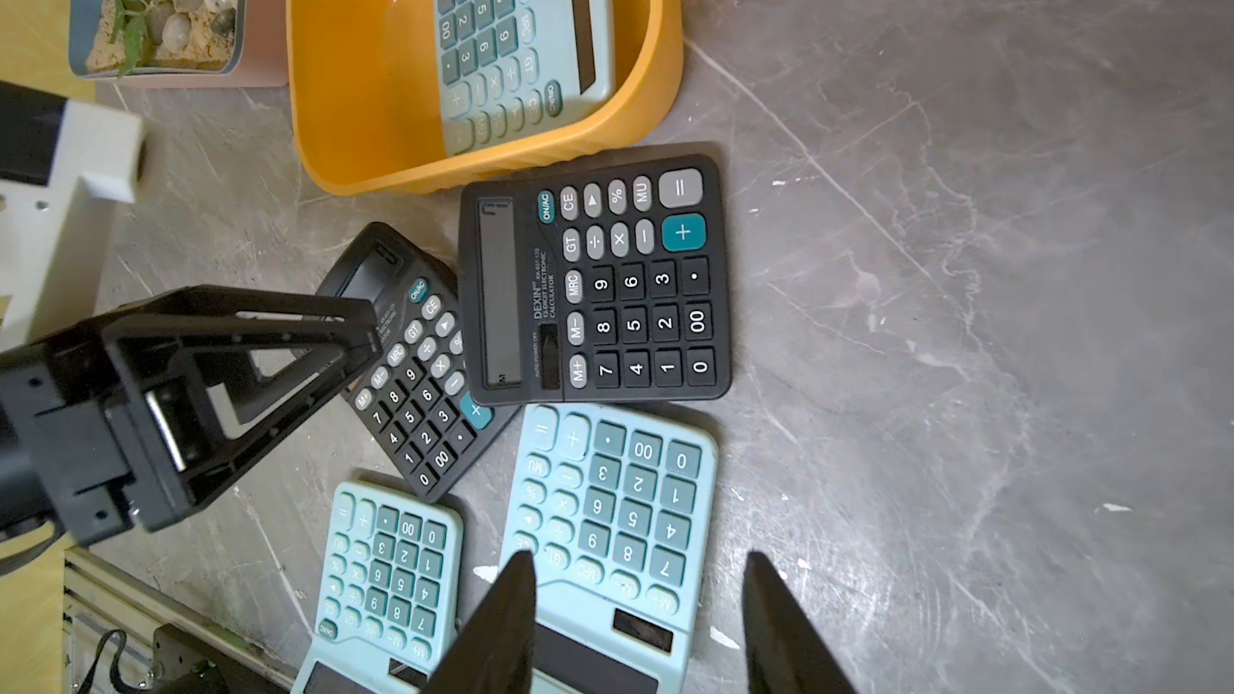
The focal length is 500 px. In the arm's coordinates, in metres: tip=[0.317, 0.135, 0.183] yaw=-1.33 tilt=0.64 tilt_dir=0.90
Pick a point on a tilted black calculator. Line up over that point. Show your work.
Tilted black calculator: at (419, 376)
Spot straight below the gripper: (776, 405)
Offset right in the picture ≈ -0.225 m
Offset up in the picture ≈ 0.004 m
Picture right, in the arm's axes = (cos(yaw), sin(yaw)) = (cos(-1.33), sin(-1.33)) = (0.238, -0.971)
Picture up, in the arm's axes = (-sin(yaw), cos(yaw)) = (0.971, 0.238)
Move = offset right × picture right + offset up × picture up = -0.225 × (0.238, -0.971) + 0.004 × (0.971, 0.238) = (-0.050, 0.219) m
Target = tip + move = (0.317, 0.135) + (-0.050, 0.219) = (0.267, 0.354) m
Length of the move = √((-0.050)² + 0.219²) = 0.225 m
Lined up before moving (within 0.02 m)? 0.225 ≥ 0.02, so no
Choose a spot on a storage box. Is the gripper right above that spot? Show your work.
Storage box: at (349, 36)
Spot straight below the gripper: (776, 405)
Offset right in the picture ≈ -0.271 m
Offset up in the picture ≈ 0.217 m
Picture right, in the arm's axes = (cos(yaw), sin(yaw)) = (cos(-1.33), sin(-1.33)) = (0.238, -0.971)
Picture up, in the arm's axes = (-sin(yaw), cos(yaw)) = (0.971, 0.238)
Move = offset right × picture right + offset up × picture up = -0.271 × (0.238, -0.971) + 0.217 × (0.971, 0.238) = (0.146, 0.315) m
Target = tip + move = (0.317, 0.135) + (0.146, 0.315) = (0.463, 0.450) m
Length of the move = √(0.146² + 0.315²) = 0.347 m
Lined up (within 0.02 m)? 0.347 ≥ 0.02, so no
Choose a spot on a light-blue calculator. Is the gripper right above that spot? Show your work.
Light-blue calculator: at (518, 12)
Spot straight below the gripper: (776, 405)
Offset right in the picture ≈ -0.141 m
Offset up in the picture ≈ 0.209 m
Picture right, in the arm's axes = (cos(yaw), sin(yaw)) = (cos(-1.33), sin(-1.33)) = (0.238, -0.971)
Picture up, in the arm's axes = (-sin(yaw), cos(yaw)) = (0.971, 0.238)
Move = offset right × picture right + offset up × picture up = -0.141 × (0.238, -0.971) + 0.209 × (0.971, 0.238) = (0.169, 0.187) m
Target = tip + move = (0.317, 0.135) + (0.169, 0.187) = (0.486, 0.322) m
Length of the move = √(0.169² + 0.187²) = 0.252 m
Lined up (within 0.02 m)? 0.252 ≥ 0.02, so no
